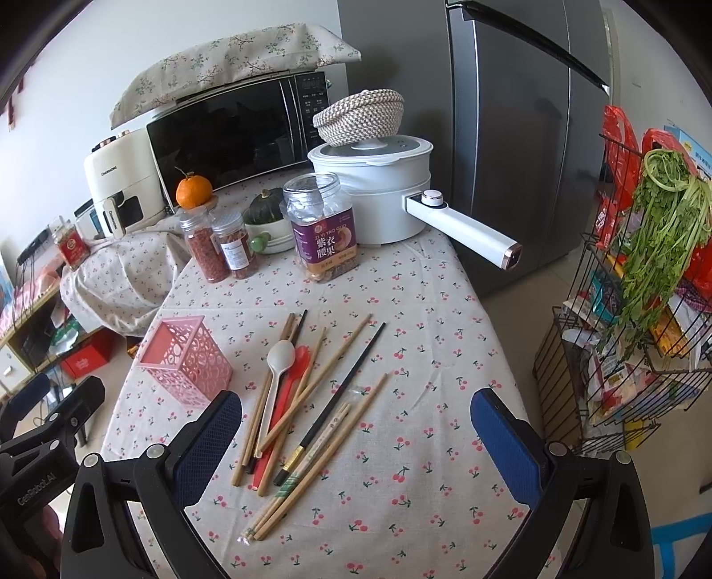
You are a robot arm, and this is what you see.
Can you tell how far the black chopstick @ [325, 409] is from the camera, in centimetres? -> 29 centimetres
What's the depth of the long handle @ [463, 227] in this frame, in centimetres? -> 35 centimetres
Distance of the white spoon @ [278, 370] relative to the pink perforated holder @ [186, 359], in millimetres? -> 114 millimetres
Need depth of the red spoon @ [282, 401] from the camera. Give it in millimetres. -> 297 millimetres
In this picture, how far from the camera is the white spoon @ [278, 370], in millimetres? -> 319 millimetres
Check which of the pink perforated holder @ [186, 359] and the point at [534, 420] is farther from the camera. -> the point at [534, 420]
